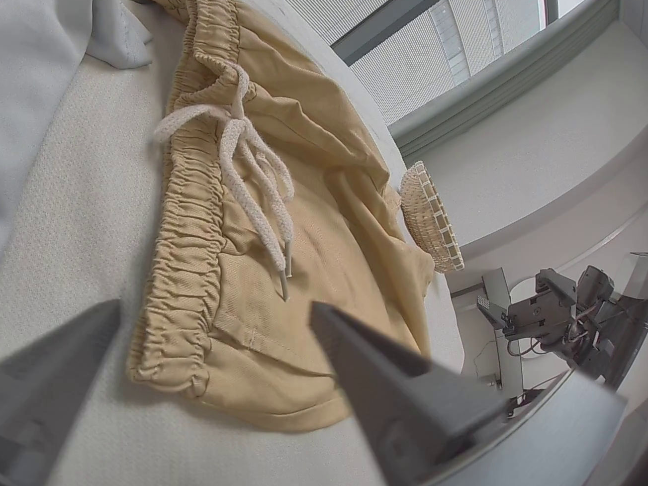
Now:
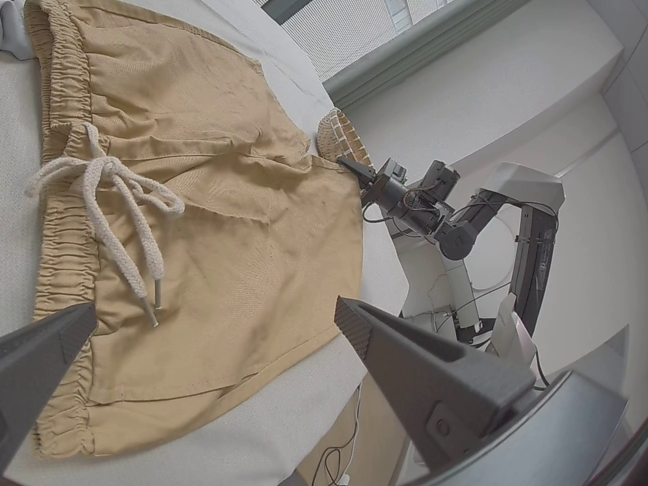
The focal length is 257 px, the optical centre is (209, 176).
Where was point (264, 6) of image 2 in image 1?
[332, 46]
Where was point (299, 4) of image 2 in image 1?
[364, 47]
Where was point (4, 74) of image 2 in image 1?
[88, 90]
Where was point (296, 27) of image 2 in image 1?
[360, 72]
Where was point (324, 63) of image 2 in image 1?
[386, 109]
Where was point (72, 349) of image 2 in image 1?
on the gripper
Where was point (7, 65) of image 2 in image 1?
[94, 78]
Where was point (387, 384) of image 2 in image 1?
on the gripper
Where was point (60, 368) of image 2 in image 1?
on the gripper
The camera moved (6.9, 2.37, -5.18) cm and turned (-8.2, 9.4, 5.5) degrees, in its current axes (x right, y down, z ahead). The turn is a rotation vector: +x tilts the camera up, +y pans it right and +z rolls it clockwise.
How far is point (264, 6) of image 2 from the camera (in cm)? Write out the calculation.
In image 1: (332, 46)
Lens distortion: too large to triangulate
Estimated depth: about 130.9 cm
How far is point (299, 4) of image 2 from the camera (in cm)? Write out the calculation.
In image 1: (364, 47)
Lens distortion: too large to triangulate
Estimated depth: about 120.5 cm
